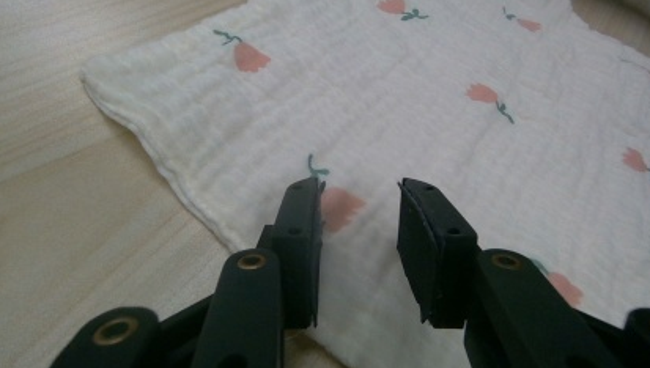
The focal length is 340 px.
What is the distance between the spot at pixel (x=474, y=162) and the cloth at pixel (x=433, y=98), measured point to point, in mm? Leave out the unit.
39

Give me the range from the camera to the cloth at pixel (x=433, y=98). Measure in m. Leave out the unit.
0.165

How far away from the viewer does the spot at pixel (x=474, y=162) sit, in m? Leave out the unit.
0.147

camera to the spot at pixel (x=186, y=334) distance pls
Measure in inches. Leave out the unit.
2.4

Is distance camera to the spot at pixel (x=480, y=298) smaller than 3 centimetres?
No.

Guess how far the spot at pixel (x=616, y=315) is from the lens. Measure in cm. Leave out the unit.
10.9

